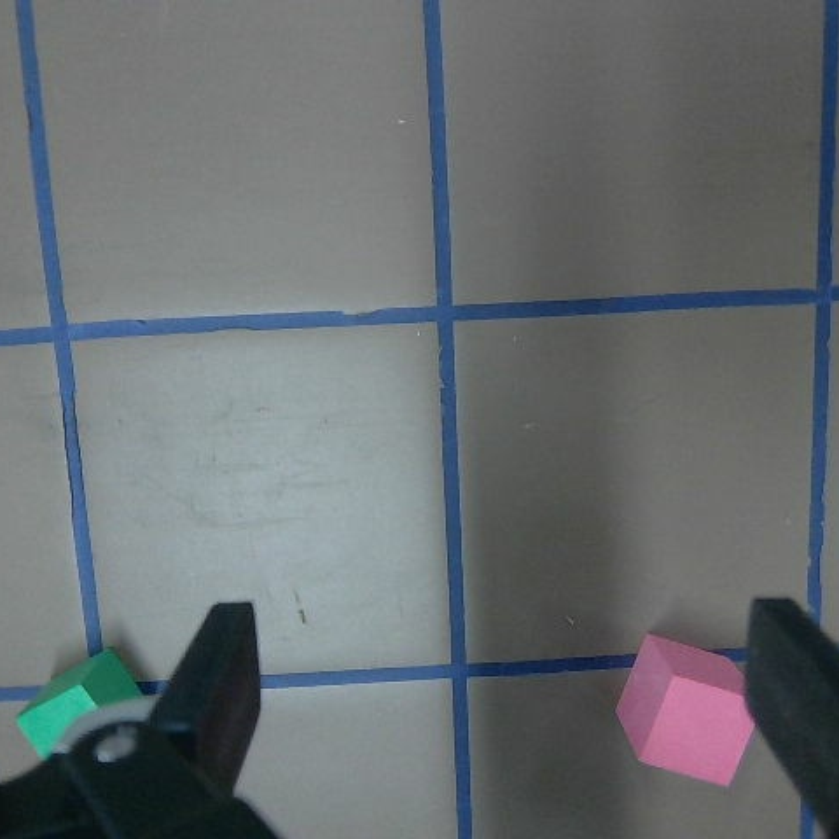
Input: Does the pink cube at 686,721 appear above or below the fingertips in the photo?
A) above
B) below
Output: B)
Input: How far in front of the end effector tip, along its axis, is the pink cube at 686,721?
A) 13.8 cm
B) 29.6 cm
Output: B)
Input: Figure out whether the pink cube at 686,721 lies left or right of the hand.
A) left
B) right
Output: B)
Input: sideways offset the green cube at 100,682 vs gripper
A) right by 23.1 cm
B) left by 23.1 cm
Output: B)
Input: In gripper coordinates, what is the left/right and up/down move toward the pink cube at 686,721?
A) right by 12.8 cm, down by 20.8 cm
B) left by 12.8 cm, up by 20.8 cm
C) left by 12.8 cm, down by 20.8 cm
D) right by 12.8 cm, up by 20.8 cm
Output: A)
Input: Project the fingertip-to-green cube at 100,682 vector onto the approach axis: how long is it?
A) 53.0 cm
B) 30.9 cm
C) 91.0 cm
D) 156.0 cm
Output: B)
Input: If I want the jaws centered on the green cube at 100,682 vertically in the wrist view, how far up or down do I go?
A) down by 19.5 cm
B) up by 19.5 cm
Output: A)
